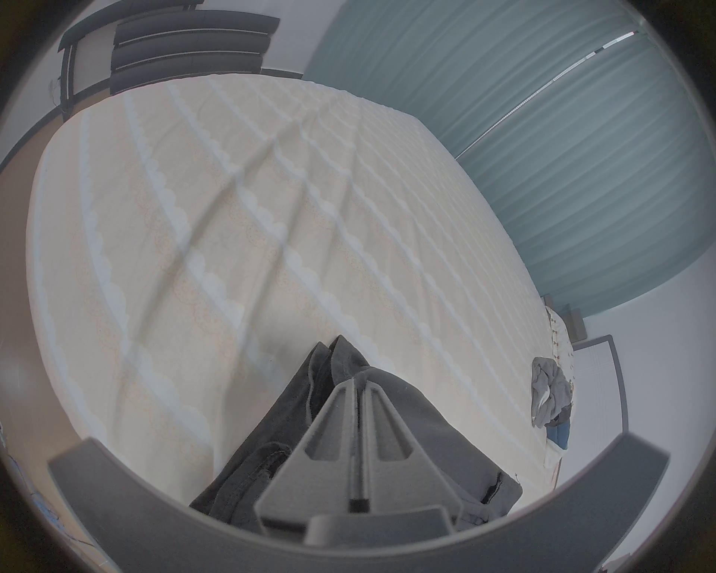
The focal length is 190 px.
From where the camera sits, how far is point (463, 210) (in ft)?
1.760

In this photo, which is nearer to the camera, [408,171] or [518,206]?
[408,171]

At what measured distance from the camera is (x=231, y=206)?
0.159 metres

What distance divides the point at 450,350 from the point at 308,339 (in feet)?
0.681

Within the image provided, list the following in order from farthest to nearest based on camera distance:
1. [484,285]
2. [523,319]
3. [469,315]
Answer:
[523,319], [484,285], [469,315]

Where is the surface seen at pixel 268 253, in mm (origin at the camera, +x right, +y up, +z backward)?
(-80, 30, -165)

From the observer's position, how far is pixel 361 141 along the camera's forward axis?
0.344 metres

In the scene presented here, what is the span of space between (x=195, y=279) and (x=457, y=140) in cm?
160.2

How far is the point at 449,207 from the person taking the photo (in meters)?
0.466

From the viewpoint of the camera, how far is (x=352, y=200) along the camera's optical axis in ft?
0.837

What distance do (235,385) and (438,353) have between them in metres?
0.234

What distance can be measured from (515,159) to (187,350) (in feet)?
5.480

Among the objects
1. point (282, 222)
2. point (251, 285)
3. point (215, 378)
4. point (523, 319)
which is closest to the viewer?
point (215, 378)

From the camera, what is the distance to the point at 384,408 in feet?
0.214

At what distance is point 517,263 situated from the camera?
0.799 metres

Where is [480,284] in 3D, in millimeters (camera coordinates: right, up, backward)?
(283, 4, -397)

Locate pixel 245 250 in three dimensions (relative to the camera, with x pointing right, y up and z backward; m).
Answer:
(-0.098, 0.031, -0.155)

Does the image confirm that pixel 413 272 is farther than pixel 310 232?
Yes

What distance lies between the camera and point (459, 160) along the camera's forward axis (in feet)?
3.682

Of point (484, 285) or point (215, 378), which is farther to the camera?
point (484, 285)

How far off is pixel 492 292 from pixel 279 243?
49.2 cm

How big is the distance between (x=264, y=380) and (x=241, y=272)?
8.9cm

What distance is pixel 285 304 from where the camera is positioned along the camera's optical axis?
15.9 cm
